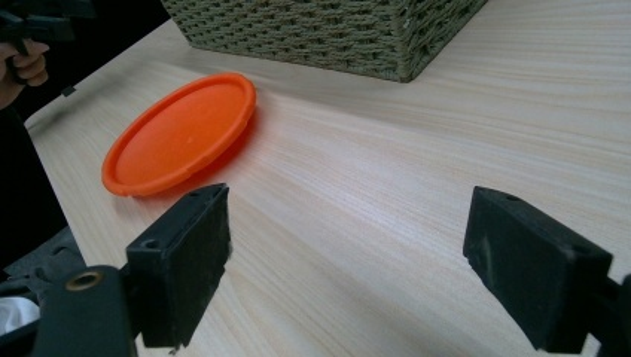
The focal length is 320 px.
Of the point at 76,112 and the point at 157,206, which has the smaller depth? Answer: the point at 157,206
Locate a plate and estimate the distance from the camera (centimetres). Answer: 183,130, 29.7 cm
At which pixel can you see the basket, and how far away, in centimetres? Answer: 328,33, 25.7 cm
